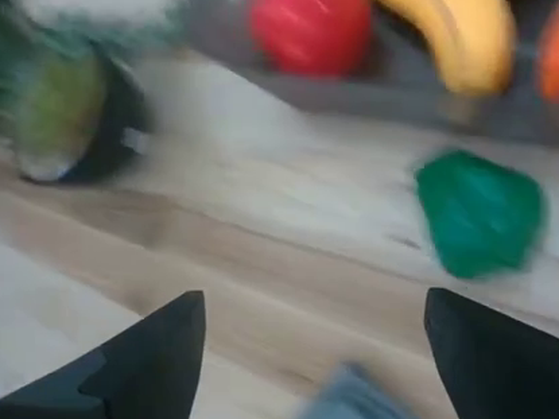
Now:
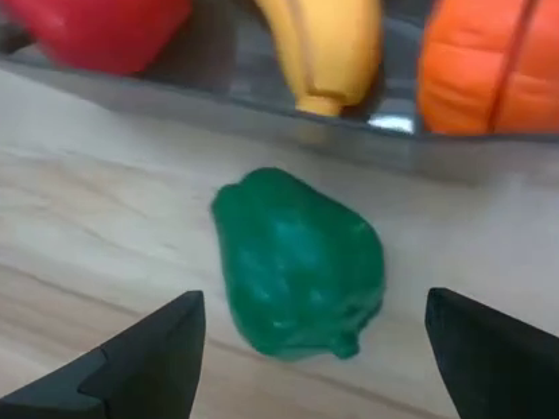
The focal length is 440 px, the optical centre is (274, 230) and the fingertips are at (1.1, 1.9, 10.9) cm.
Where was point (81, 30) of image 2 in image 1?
[312, 53]
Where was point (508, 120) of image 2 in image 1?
out of view
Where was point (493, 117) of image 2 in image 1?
out of view
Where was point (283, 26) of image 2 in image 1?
[440, 38]
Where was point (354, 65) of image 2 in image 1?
[495, 66]
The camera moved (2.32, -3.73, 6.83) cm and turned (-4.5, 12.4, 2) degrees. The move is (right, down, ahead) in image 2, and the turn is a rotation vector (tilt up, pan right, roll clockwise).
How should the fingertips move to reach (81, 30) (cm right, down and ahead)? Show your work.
In image 1: (312, 53)
Lens distortion: small
Without the rotation = (312, 53) rotated by (4.5, -12.4, -2) degrees = (209, 10)
Parallax in x = 209 - 81 = 128 px
Pixels from centre = 209 - 274 = -65 px
Depth = (focal length * move right - pixels from centre * move ahead) / parallax = (440 * 2.32 - (-65) * 6.83) / 128 = (1020.8 - (-443.95)) / 128 = 1464.75 / 128 = 11.4 cm
Right of the camera ≈ -5.1 cm
Down from the camera ≈ -5.3 cm
From the fingertips = (right, down, depth) - fingertips = (-5.1, -5.3, 11.4) - (1.1, 1.9, 10.9) = (-6.2, -7.2, 0.5) cm
Would closing now pinch that exact spot? no
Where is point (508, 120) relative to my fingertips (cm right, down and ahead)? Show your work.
In image 1: out of view, so can't triangulate
Depth by eye ≈ 9.5 cm
Right of the camera = (x - centre x) * depth / focal length = (508 - 274) * 9.5 / 440 = 5.1 cm
Down from the camera = (y - centre y) * depth / focal length = (120 - 230) * 9.5 / 440 = -2.4 cm
From the fingertips = (right, down, depth) - fingertips = (5.1, -2.4, 9.5) - (1.1, 1.9, 10.9) = (4.0, -4.3, -1.4) cm
Would closing now pinch that exact spot? no
